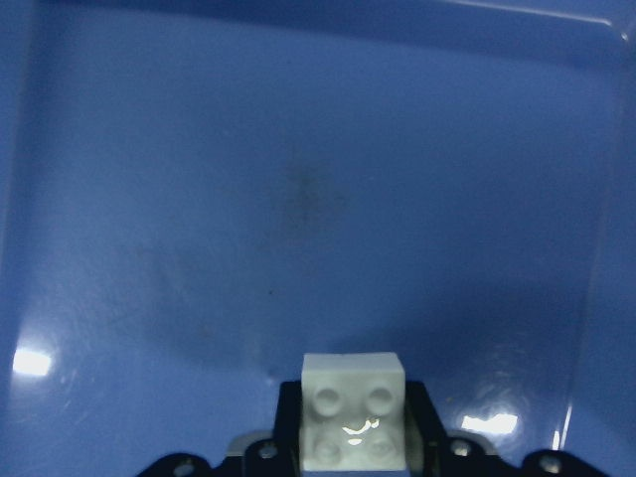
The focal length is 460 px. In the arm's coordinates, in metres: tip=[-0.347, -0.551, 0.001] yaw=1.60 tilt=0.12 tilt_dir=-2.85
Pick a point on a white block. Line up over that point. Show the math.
White block: at (352, 429)
Going straight down, the gripper lands at: (356, 405)
Error right in the picture ≈ -0.002 m
Error up in the picture ≈ -0.002 m
Picture right, in the arm's axes = (cos(yaw), sin(yaw)) = (cos(1.60), sin(1.60)) = (-0.029, 1.000)
Picture up, in the arm's axes = (-sin(yaw), cos(yaw)) = (-1.000, -0.029)
Move = error right · picture right + error up · picture up = -0.002 · (-0.029, 1.000) + (-0.002) · (-1.000, -0.029) = (0.002, -0.002) m
Target = tip + move = (-0.347, -0.551) + (0.002, -0.002) = (-0.345, -0.553) m
Length of the move = √(0.002² + (-0.002)²) = 0.003 m
Lined up before moving (within 0.02 m)? 0.003 < 0.02, so yes
